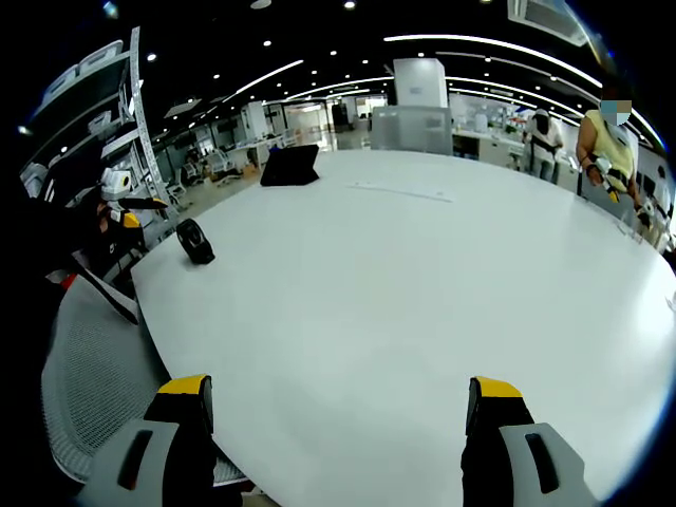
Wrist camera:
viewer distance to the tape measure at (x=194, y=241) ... 15 in
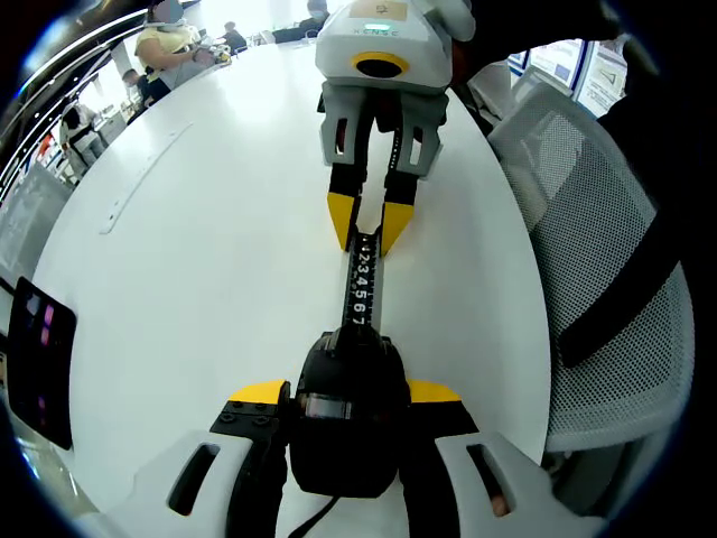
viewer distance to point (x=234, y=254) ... 8 in
